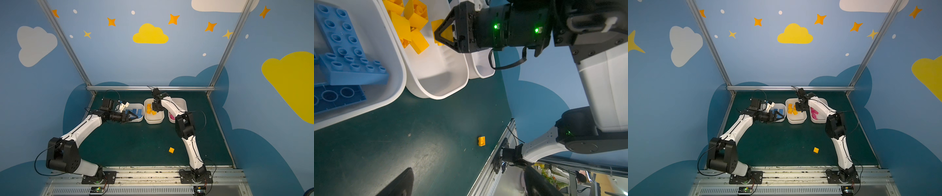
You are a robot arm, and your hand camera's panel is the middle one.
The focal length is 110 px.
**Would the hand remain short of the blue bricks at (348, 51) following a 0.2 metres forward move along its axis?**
no

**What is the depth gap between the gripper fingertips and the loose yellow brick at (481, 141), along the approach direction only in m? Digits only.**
0.26

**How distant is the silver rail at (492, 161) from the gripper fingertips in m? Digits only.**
0.45

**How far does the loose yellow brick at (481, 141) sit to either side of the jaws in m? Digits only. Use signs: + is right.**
0.05

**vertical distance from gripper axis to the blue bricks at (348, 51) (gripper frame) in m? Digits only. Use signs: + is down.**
-0.08

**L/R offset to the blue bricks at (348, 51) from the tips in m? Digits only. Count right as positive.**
-0.17

